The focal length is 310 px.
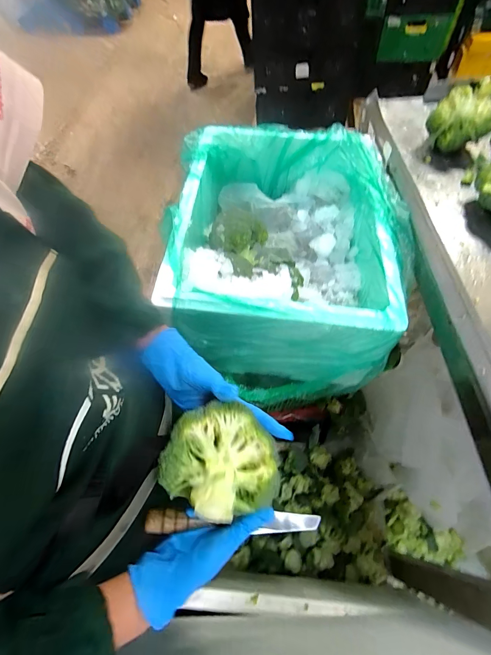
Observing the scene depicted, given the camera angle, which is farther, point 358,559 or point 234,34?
point 234,34

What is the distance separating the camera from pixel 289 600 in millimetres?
536

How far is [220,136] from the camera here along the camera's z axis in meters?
0.75

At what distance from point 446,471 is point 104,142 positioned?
9.054 feet

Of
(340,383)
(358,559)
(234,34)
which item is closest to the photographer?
(340,383)

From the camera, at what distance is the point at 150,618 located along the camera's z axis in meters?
0.29

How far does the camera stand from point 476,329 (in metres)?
0.43

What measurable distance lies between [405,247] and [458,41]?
1.90 meters

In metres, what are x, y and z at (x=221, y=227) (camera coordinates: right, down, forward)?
(-0.048, -0.199, 0.621)

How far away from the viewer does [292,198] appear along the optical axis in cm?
79.7

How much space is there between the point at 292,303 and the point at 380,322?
13.8 cm

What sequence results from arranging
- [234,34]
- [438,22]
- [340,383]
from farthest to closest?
[234,34] → [438,22] → [340,383]

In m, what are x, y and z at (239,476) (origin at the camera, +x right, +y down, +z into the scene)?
(-0.006, 0.154, 0.321)

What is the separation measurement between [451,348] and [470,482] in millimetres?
440

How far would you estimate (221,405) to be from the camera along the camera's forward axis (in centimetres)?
32.6

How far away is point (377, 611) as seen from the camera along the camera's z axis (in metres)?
0.49

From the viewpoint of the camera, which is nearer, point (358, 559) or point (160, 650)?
point (160, 650)

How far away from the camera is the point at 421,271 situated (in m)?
0.54

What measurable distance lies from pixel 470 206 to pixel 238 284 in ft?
1.49

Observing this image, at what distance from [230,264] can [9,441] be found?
0.43m

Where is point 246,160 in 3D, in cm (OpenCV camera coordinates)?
(0.4, -41.2, 76.6)

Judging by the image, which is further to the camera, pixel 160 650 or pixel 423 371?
pixel 423 371

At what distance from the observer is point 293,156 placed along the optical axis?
30.02 inches
